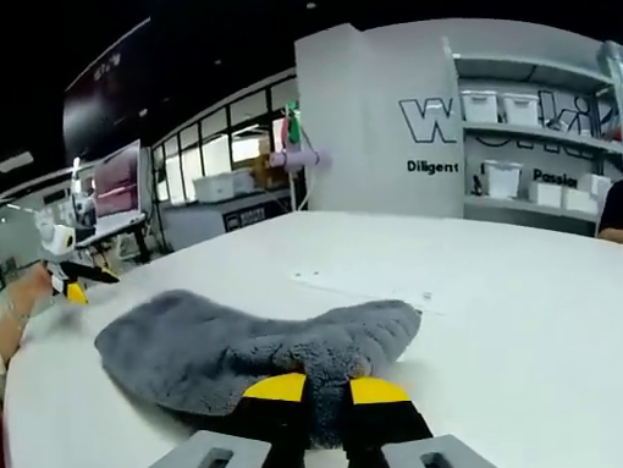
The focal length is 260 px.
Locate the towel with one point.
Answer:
(221, 348)

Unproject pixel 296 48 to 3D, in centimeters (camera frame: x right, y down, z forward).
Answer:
(-20.8, -227.2, 254.9)

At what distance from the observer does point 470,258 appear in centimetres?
47.1

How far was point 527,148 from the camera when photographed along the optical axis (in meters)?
1.698

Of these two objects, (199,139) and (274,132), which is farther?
(199,139)

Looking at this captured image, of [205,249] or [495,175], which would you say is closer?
[205,249]

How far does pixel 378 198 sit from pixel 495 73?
182.2 cm

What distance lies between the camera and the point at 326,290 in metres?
0.412

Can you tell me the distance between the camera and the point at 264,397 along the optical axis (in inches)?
3.08

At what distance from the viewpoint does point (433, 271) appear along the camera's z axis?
433 millimetres

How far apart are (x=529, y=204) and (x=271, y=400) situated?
6.845 ft

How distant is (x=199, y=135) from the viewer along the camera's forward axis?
16.134 ft

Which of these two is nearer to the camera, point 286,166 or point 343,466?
point 343,466

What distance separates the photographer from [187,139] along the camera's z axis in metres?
5.180

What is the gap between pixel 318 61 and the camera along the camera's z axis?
2486 millimetres

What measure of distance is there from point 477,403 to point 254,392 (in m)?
0.201

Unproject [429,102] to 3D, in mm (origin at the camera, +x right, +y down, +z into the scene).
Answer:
(1149, -1347, 2149)

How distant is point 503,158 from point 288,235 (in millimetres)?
2278
